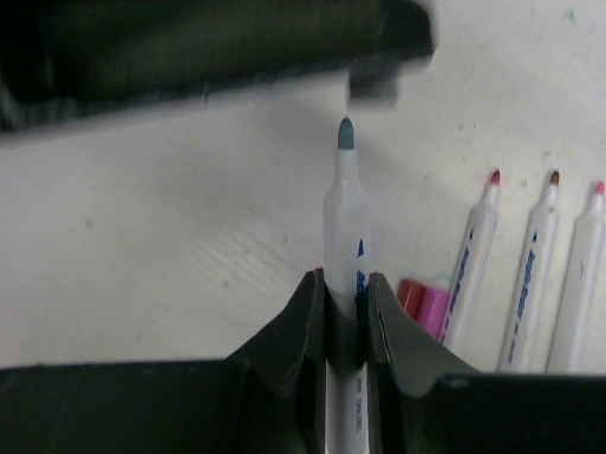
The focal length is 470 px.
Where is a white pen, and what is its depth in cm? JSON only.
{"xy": [568, 342], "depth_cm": 22.2}
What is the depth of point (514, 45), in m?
0.232
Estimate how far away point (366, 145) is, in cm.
23.8
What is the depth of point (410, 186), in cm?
23.4
